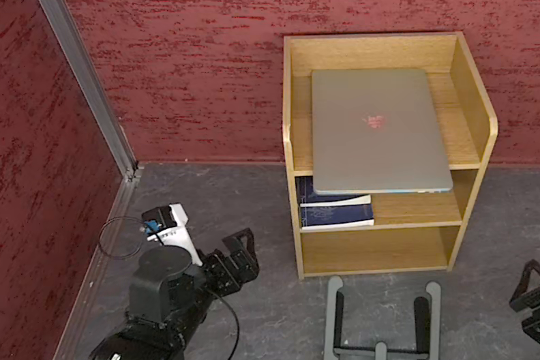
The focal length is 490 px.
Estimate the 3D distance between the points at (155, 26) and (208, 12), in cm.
11.6
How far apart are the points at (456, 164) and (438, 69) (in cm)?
24.3
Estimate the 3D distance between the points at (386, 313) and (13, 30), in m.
0.834
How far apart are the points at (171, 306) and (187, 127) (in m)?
0.740
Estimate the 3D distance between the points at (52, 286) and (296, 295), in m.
0.479
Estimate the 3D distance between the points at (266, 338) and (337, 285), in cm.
18.7
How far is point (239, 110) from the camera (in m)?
1.145
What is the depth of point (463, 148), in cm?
81.1
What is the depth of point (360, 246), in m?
1.050
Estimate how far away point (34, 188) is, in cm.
89.9
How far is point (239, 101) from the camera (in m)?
1.117
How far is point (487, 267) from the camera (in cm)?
105.3
